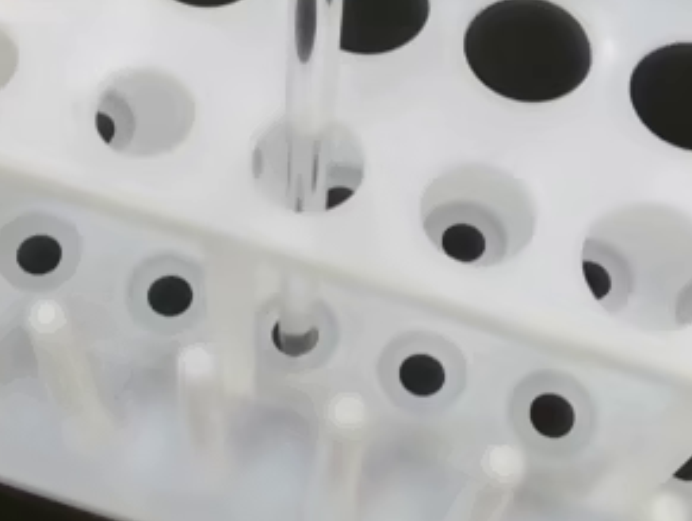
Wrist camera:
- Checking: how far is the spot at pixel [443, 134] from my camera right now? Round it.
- ~0.24 m.
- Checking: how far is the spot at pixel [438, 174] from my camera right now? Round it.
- ~0.23 m.
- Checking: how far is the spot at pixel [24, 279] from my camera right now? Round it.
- ~0.31 m.
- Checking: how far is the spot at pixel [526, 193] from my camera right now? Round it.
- ~0.24 m.
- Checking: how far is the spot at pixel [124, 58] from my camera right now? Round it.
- ~0.24 m.
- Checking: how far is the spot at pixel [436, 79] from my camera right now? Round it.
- ~0.24 m.
